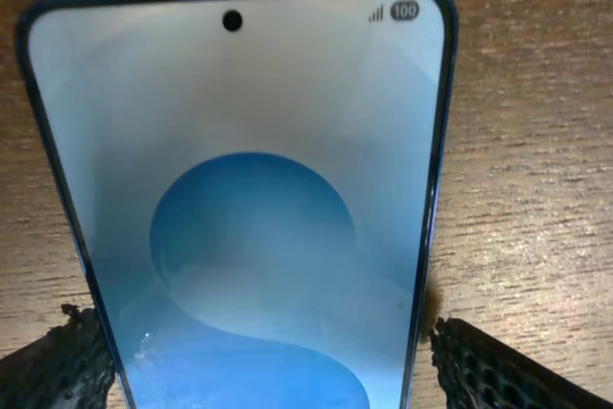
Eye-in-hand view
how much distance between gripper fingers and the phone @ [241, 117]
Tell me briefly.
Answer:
The Euclidean distance from the gripper fingertips to the phone @ [241, 117] is 57 mm.
